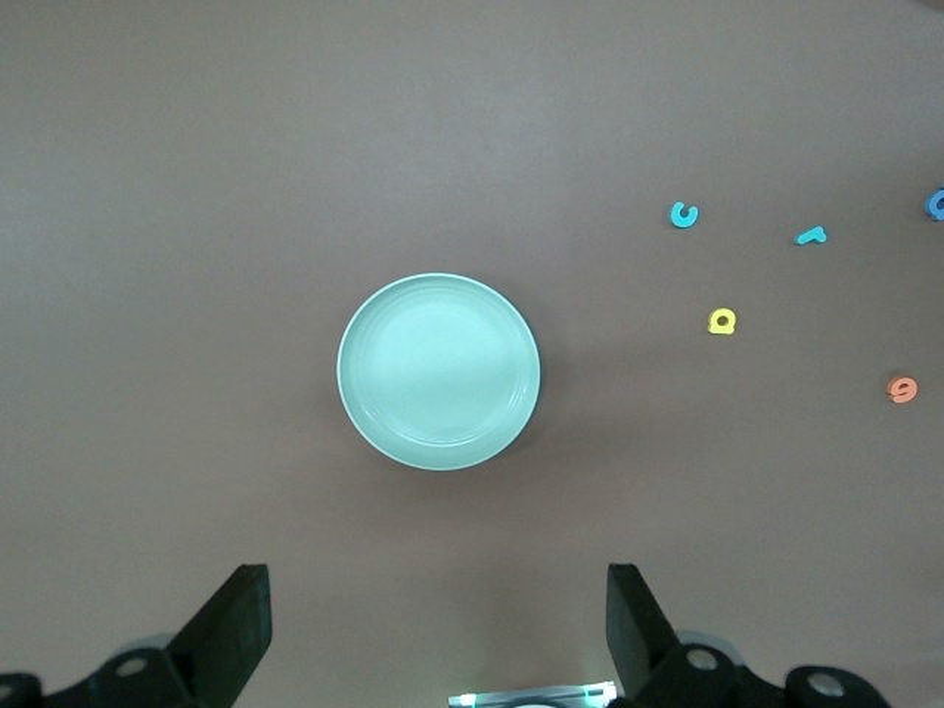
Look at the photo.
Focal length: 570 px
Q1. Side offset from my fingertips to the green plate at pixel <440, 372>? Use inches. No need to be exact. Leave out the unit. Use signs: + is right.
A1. -1

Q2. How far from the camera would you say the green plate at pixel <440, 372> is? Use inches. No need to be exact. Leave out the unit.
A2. 23

